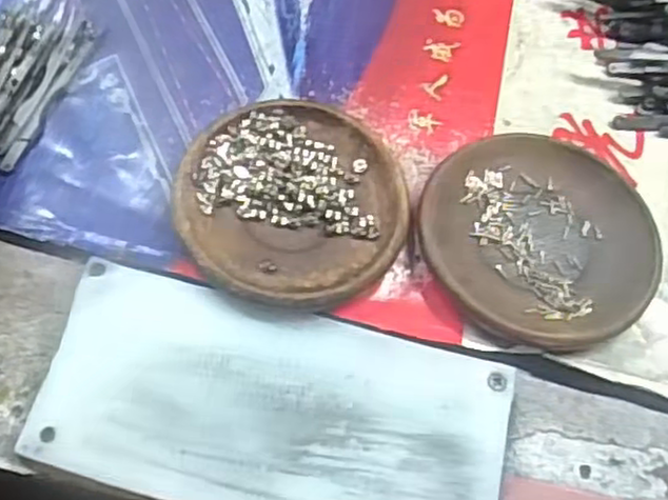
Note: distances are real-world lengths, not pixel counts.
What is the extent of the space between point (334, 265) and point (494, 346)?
0.082m

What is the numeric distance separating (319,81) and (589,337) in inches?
7.70

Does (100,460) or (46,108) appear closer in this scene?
(100,460)

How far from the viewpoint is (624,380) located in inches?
13.53

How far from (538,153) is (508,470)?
16.2cm

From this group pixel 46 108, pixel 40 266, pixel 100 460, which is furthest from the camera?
pixel 46 108

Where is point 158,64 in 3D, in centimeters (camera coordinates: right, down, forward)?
(-9.8, -10.4, 40.9)

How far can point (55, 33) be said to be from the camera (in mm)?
403

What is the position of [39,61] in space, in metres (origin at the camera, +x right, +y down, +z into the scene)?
(-0.159, -0.102, 0.392)

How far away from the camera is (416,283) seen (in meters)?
0.358

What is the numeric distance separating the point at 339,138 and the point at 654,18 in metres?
0.201

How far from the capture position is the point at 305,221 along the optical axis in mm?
363

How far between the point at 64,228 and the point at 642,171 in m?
0.301

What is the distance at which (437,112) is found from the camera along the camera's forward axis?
0.410 meters

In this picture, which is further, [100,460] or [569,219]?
[569,219]

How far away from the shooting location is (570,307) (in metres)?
0.352

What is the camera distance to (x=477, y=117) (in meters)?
0.411

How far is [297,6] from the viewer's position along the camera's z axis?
1.441 feet

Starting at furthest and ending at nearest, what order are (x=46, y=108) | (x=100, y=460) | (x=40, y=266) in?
1. (x=46, y=108)
2. (x=40, y=266)
3. (x=100, y=460)

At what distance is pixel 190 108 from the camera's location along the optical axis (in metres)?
0.395

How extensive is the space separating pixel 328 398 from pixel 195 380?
2.27 inches

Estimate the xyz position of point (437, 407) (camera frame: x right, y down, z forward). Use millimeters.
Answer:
(45, 69, 329)
